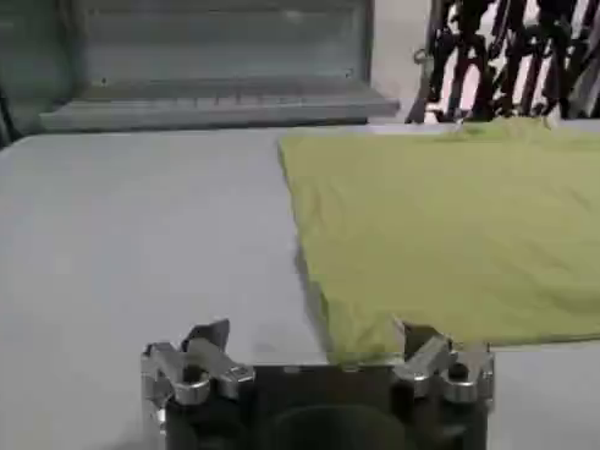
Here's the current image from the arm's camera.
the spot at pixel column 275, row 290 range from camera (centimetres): 27.5
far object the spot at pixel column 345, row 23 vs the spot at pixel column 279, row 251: spot at pixel column 345, row 23
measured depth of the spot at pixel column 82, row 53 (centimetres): 121.3
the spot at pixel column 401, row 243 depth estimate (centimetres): 32.8
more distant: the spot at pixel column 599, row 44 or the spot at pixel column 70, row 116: spot at pixel column 599, row 44
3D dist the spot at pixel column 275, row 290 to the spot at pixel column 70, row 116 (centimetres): 92.9
